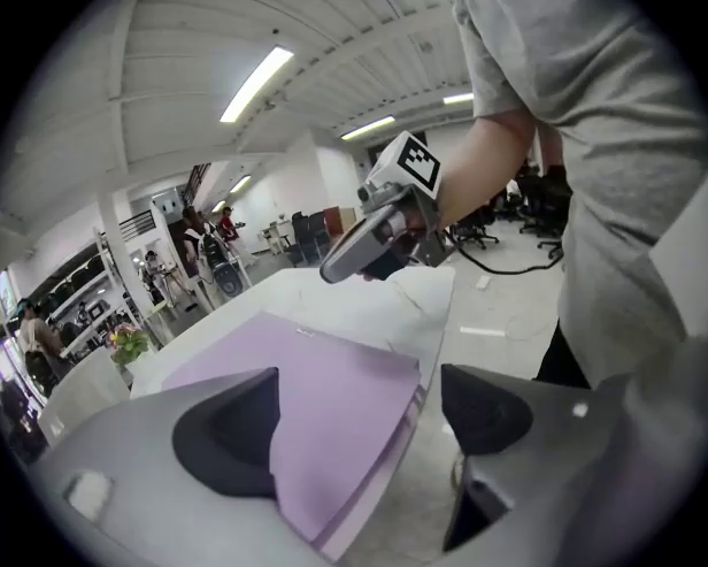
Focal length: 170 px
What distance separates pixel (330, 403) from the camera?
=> 13.5 cm
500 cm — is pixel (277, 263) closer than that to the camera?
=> yep
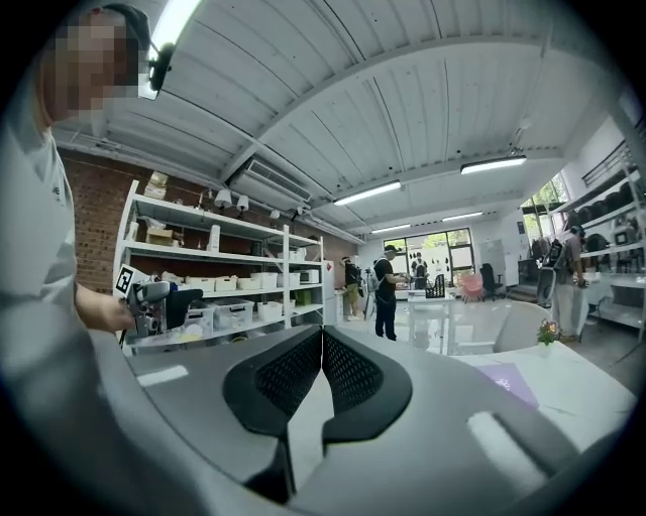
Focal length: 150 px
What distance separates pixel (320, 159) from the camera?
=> 217.8 cm
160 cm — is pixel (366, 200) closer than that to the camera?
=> nope
